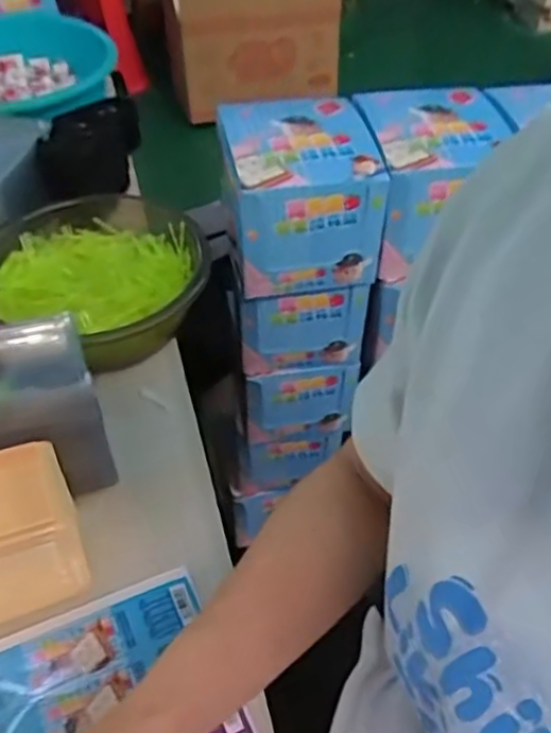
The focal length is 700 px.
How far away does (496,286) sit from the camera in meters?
0.272

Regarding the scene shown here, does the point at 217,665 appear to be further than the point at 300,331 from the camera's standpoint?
No

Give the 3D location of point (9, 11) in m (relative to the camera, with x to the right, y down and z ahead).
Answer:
(-0.420, -0.563, 1.158)

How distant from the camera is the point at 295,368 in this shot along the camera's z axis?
2.830 feet

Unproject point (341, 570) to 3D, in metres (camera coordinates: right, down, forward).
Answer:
(0.041, 0.126, 0.423)

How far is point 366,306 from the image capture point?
0.811 m

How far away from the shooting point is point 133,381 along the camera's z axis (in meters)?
0.683

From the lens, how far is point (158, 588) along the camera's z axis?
0.518 metres

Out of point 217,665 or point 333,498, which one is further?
point 333,498

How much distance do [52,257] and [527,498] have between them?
1.985 feet

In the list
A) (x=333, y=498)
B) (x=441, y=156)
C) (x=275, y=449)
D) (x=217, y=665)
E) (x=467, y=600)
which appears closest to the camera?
(x=467, y=600)

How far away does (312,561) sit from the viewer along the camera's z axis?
1.342 feet

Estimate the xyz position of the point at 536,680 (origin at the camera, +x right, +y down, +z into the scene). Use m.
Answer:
(0.100, 0.121, 0.258)

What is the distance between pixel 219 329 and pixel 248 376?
295 millimetres

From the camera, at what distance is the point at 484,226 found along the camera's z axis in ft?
0.923

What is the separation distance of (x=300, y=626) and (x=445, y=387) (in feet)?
0.628

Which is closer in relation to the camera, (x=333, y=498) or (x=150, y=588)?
(x=333, y=498)

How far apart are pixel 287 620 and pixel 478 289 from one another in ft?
0.722

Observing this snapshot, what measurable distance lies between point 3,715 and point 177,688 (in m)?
0.187

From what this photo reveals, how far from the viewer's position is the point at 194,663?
0.350 metres

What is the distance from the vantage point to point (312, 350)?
845 millimetres

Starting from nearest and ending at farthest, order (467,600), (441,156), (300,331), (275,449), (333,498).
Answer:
(467,600) < (333,498) < (441,156) < (300,331) < (275,449)

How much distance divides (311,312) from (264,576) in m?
0.453
